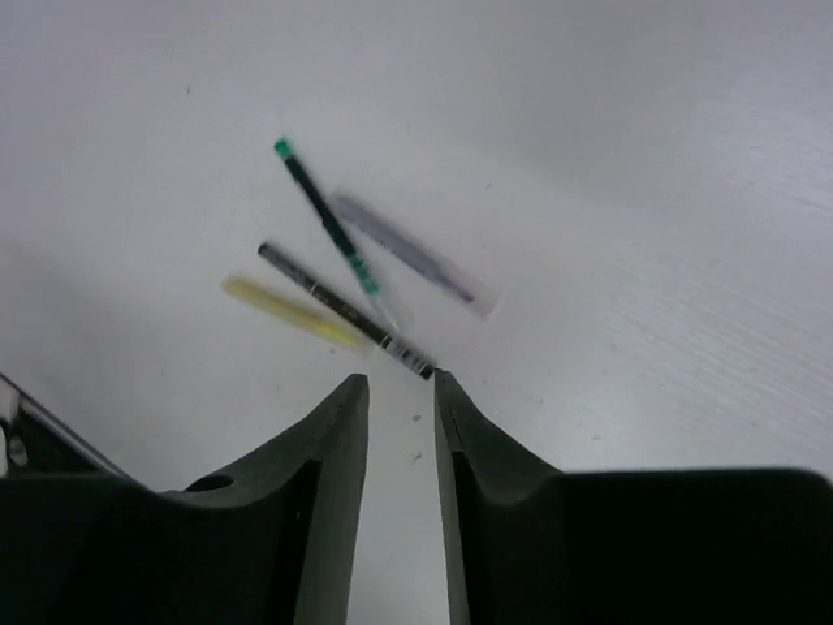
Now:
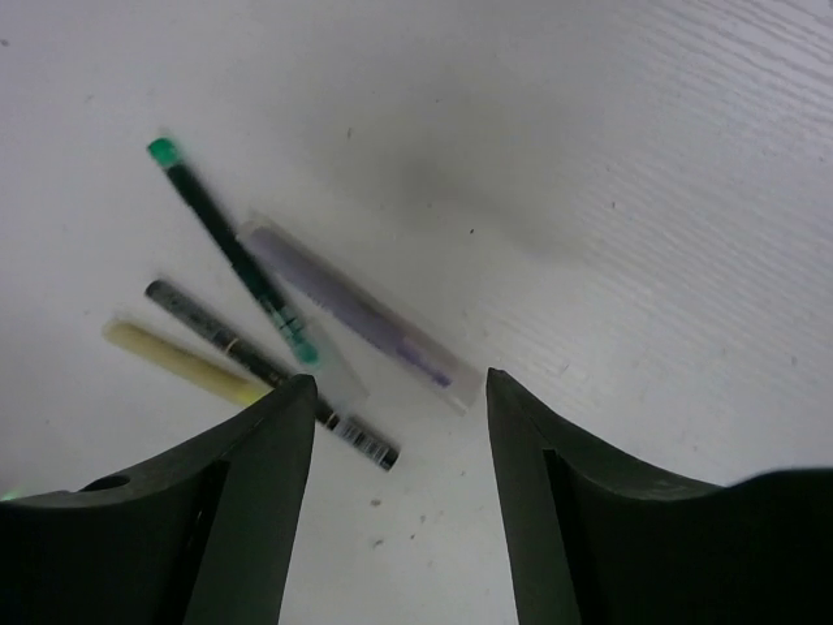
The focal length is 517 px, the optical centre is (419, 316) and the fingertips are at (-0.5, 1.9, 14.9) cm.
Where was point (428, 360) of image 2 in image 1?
[458, 283]
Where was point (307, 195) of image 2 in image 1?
[377, 170]
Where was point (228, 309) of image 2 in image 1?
[315, 257]
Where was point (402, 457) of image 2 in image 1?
[437, 369]
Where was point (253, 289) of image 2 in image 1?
[335, 239]
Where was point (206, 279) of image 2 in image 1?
[302, 236]
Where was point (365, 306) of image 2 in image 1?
[413, 247]
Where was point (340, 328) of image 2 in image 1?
[395, 263]
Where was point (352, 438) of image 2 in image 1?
[400, 353]
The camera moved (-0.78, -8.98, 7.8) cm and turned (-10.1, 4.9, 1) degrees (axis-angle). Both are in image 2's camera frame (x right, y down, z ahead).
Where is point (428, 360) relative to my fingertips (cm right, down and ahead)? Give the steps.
Same point in image 1: (458, 283)
Lens distortion: small
With the camera's turn undone = (458, 283) rotated by (10.1, -4.9, -1) degrees = (413, 189)
Parallax in y = 189 - 360 = -171 px
Pixels from centre = 189 - 316 = -127 px
Depth = (focal length · move down - pixels from centre · move ahead) / parallax = (517 · (-8.98) - (-127) · 7.8) / (-171) = (-4642.66 - (-990.6)) / (-171) = -3652.06 / (-171) = 21.4 cm
Right of the camera = (x - centre x) · depth / focal length = (428 - 419) · 21.4 / 517 = 0.4 cm
Down from the camera = (y - centre y) · depth / focal length = (360 - 316) · 21.4 / 517 = 1.8 cm
From the fingertips = (right, down, depth) - fingertips = (0.4, 1.8, 21.4) - (-0.5, 1.9, 14.9) = (0.9, -0.1, 6.5) cm
Between the fingers? no
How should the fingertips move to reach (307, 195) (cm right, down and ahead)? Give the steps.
Same point in image 1: (377, 170)
Lens distortion: small
With the camera's turn undone = (377, 170) rotated by (10.1, -4.9, -1) degrees = (324, 64)
Parallax in y = 64 - 195 = -131 px
Pixels from centre = 64 - 316 = -252 px
Depth = (focal length · move down - pixels from centre · move ahead) / parallax = (517 · (-8.98) - (-252) · 7.8) / (-131) = (-4642.66 - (-1965.6)) / (-131) = -2677.06 / (-131) = 20.4 cm
Right of the camera = (x - centre x) · depth / focal length = (307 - 419) · 20.4 / 517 = -4.4 cm
Down from the camera = (y - centre y) · depth / focal length = (195 - 316) · 20.4 / 517 = -4.8 cm
From the fingertips = (right, down, depth) - fingertips = (-4.4, -4.8, 20.4) - (-0.5, 1.9, 14.9) = (-3.9, -6.7, 5.5) cm
Between the fingers? no
